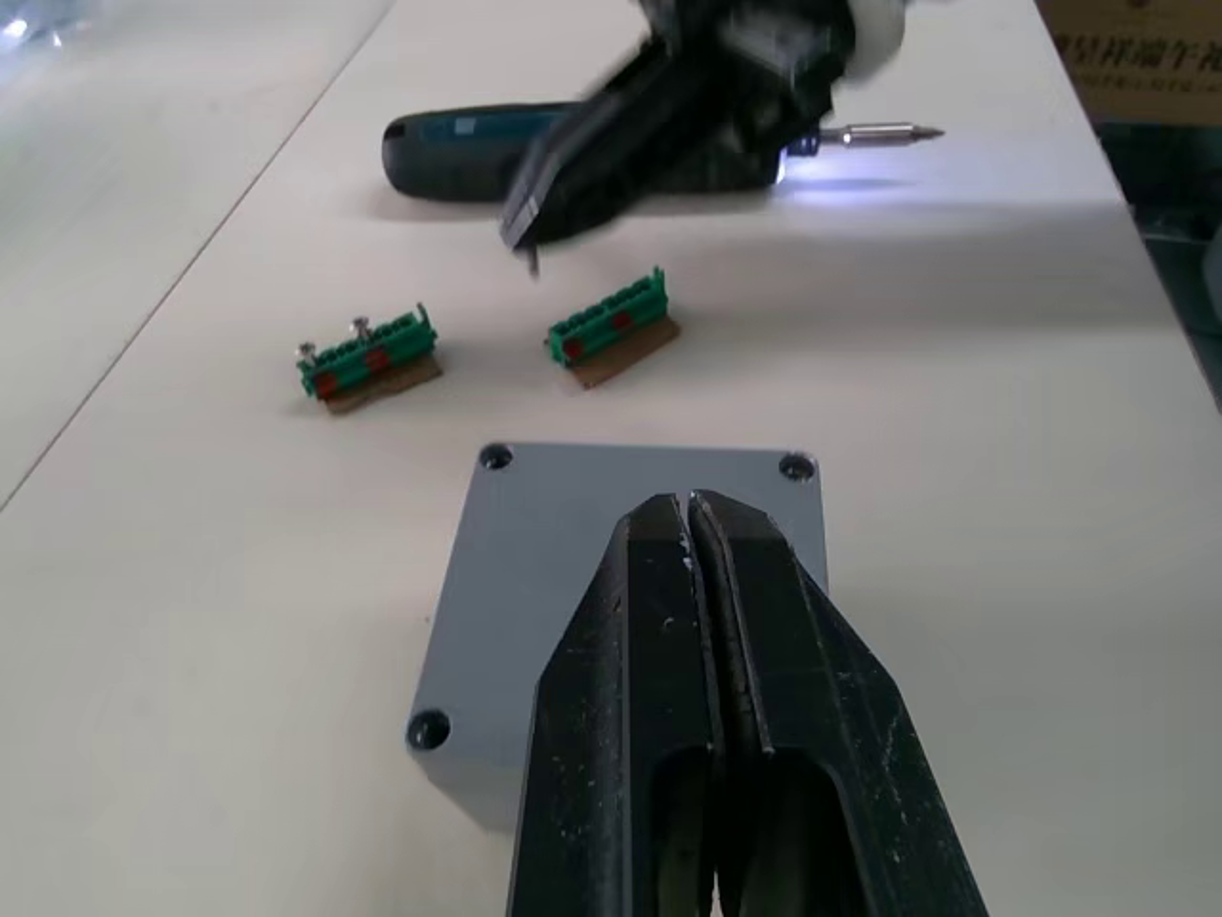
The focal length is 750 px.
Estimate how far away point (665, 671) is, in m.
0.062
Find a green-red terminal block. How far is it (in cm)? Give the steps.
Location: (600, 325)
Edges: (551, 353), (664, 290)
Size in pixels = √((664 − 551)² + (353 − 290)²) = 129 px
Actual size ≈ 4.8 cm
Distance = focal length × actual size ÷ size in pixels = 750 × 4.8 ÷ 129 = 27.9 cm
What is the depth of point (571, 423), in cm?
26.0
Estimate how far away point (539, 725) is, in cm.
6.1
